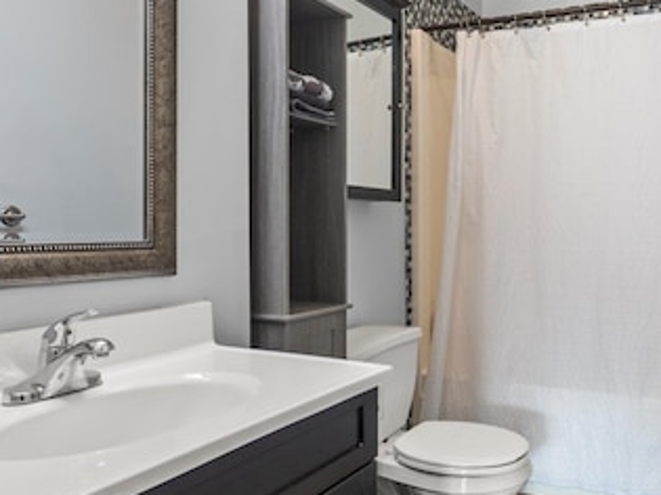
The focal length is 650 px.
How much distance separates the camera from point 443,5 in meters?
2.86

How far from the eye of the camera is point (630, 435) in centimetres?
230

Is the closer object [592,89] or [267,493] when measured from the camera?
[267,493]

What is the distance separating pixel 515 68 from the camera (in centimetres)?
248

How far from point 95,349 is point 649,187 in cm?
188

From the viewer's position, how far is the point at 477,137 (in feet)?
8.50

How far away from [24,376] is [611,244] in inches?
75.1

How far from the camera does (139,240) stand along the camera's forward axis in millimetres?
1450

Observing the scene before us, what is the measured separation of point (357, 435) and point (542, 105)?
1684mm

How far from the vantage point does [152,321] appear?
1.45 metres

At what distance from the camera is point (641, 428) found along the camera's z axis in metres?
2.27

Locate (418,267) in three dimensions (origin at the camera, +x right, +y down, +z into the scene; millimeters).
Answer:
(383, 82, 2712)

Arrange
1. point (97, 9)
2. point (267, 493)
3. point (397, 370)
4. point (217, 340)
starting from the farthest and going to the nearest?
1. point (397, 370)
2. point (217, 340)
3. point (97, 9)
4. point (267, 493)

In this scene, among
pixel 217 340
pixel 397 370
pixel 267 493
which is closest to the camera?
pixel 267 493

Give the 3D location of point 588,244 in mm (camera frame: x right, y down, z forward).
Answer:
(993, -11, 2350)

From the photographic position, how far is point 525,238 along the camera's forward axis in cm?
250

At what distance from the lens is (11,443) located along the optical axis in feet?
3.63

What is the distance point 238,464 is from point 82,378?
40 centimetres

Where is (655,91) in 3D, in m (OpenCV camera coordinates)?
(1.19, -0.57, 2.17)

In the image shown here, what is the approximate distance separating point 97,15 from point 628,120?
5.84ft

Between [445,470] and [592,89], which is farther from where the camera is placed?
[592,89]

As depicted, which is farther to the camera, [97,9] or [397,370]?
[397,370]

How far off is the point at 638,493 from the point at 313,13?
6.65ft
